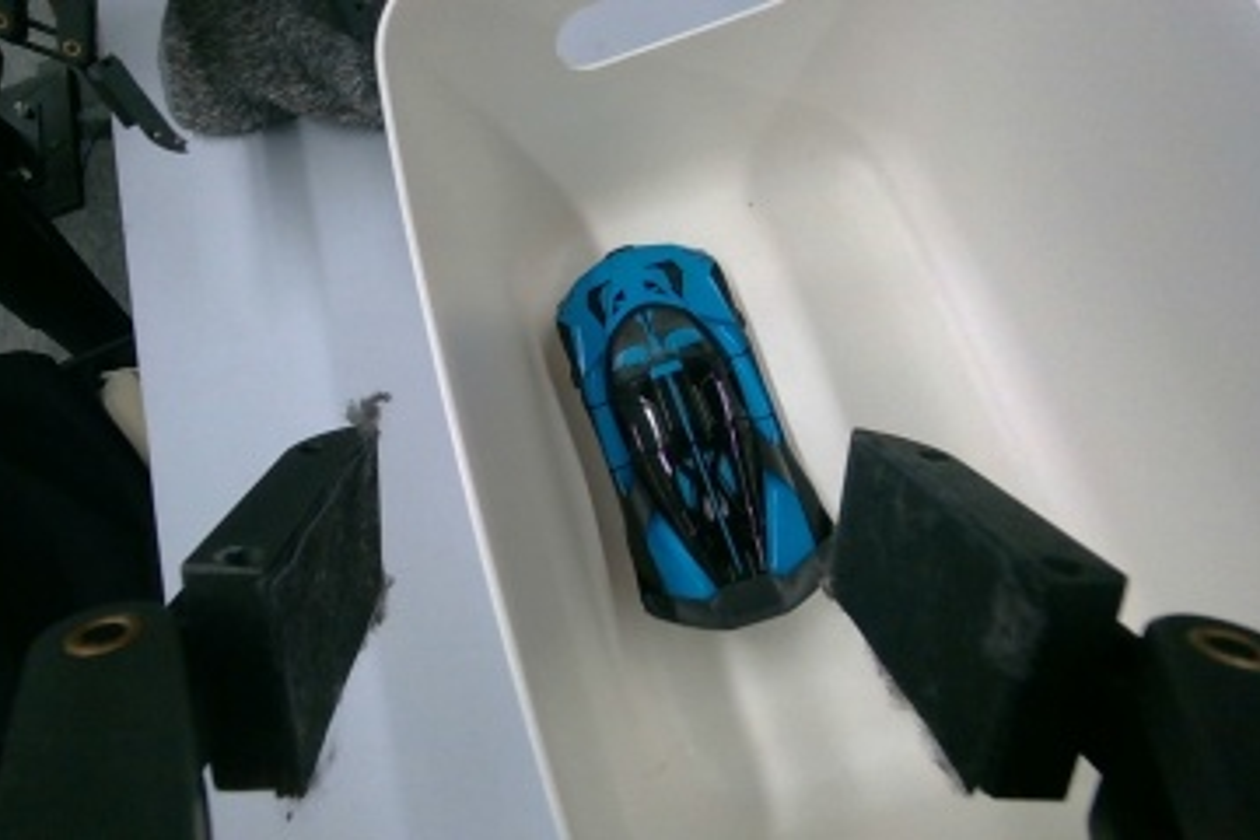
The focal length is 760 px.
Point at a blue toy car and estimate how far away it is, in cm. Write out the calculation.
Pixel: (684, 428)
Opposite edges: (636, 247), (755, 621)
Span in pixels = sqrt((755 - 636)**2 + (621 - 247)**2) = 392 px
True span ~ 14.7 cm
Depth = focal length * true span / span in pixels = 760 * 14.7 / 392 = 28.5 cm
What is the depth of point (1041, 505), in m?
0.269
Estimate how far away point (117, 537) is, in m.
0.409
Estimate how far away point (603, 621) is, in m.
0.279
